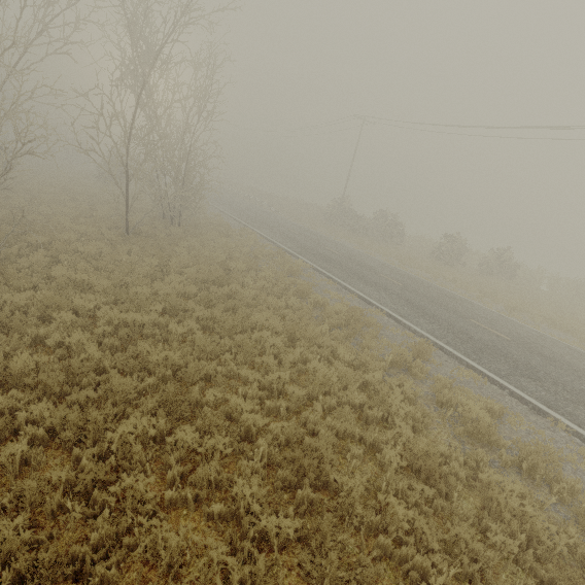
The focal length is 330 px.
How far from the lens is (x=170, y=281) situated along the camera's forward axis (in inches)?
465

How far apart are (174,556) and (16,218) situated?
1790cm

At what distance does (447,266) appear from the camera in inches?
1008

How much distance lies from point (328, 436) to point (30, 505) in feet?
14.9

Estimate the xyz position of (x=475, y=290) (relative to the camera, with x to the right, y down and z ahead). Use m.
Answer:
(11.50, -0.13, 20.49)

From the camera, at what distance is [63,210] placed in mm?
18429

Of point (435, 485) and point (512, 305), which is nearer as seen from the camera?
point (435, 485)

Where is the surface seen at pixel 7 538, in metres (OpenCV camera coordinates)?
(-3.12, 2.68, 3.78)

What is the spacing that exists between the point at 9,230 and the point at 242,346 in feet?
37.8

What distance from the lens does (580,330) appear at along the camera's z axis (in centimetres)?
1625

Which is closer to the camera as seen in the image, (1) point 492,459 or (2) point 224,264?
(1) point 492,459

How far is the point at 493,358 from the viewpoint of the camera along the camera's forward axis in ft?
36.1

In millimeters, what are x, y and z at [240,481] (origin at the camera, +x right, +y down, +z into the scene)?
(-716, 2610, 4683)

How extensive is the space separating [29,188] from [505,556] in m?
28.0

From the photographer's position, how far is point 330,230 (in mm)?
32228

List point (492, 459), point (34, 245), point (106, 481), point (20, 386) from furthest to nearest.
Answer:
point (34, 245) > point (492, 459) > point (20, 386) > point (106, 481)

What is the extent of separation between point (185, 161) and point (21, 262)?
11834 mm

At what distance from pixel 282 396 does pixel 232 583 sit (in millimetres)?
3756

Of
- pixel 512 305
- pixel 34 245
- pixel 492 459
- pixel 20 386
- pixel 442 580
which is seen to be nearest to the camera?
pixel 442 580

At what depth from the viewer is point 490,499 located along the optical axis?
231 inches

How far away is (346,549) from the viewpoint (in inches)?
189

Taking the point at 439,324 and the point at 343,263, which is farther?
the point at 343,263
